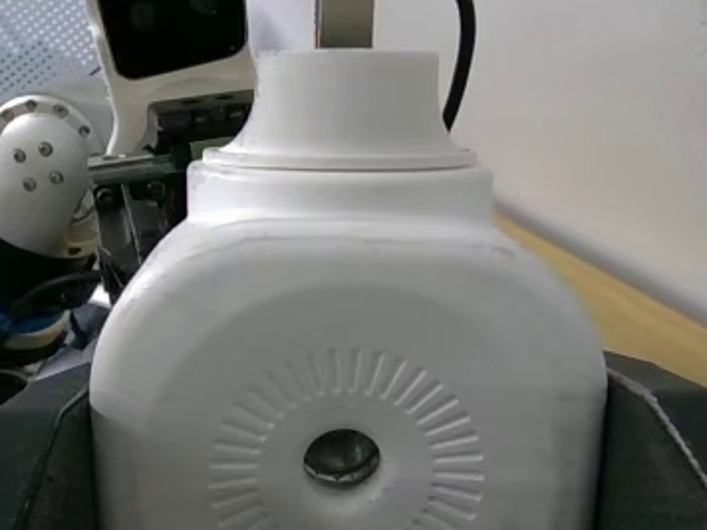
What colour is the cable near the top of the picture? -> The cable is black.
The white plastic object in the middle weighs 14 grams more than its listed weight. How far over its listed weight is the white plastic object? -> 14 grams
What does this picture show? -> It shows a close-up of a white, rounded plastic object between two dark gripper jaws, with mechanical equipment and a pale wall behind it.
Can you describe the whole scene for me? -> A white plastic object with rounded shoulders and a narrower round top fills the middle of the view, with a dark gripper jaw on each side of it. Its front has a round hole surrounded by a ring of radiating ridges. Behind it are some robotic-looking parts on the left, a black cable near the top, and a pale wall with a wood-coloured strip on the right.
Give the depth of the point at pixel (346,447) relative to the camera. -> 0.086 meters
